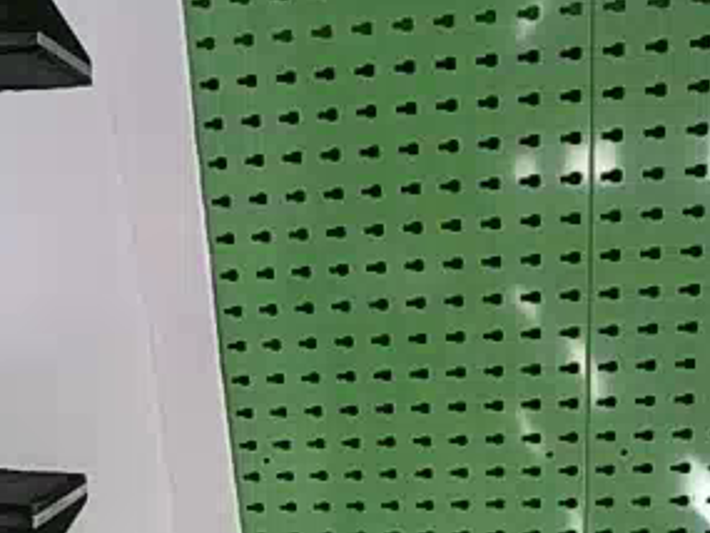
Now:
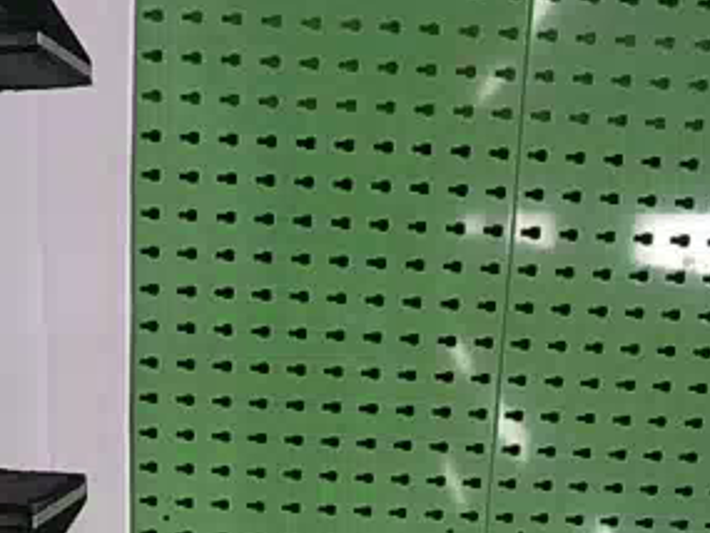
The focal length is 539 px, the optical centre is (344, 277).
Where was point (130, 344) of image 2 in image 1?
[213, 331]
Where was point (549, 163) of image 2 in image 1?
[627, 99]
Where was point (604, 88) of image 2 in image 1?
[683, 9]
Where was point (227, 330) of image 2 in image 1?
[306, 308]
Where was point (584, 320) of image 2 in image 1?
[680, 262]
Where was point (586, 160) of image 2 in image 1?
[668, 91]
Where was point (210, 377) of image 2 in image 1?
[293, 357]
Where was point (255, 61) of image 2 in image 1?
[306, 34]
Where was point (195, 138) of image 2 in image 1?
[255, 119]
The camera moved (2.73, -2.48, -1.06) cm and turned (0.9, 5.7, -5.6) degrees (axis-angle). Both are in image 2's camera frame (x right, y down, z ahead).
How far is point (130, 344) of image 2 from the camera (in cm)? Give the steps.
Match in image 1: (213, 331)
Lens distortion: small
Without the rotation = (213, 331) rotated by (-0.9, -5.7, 5.6) degrees = (149, 325)
Parallax in x = 149 - 130 = 19 px
Pixels from centre = 149 - 344 = -195 px
Depth = (focal length * move right - pixels from centre * move ahead) / parallax = (539 * 2.73 - (-195) * (-1.06)) / 19 = (1471.47 - 206.7) / 19 = 1264.77 / 19 = 66.6 cm
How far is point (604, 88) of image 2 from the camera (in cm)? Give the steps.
Match in image 1: (683, 9)
Lens distortion: small
Without the rotation = (683, 9) rotated by (-0.9, -5.7, 5.6) degrees = (632, 64)
Parallax in x = 632 - 604 = 28 px
Pixels from centre = 632 - 344 = 288 px
Depth = (focal length * move right - pixels from centre * move ahead) / parallax = (539 * 2.73 - 288 * (-1.06)) / 28 = (1471.47 - (-305.28)) / 28 = 1776.75 / 28 = 63.5 cm
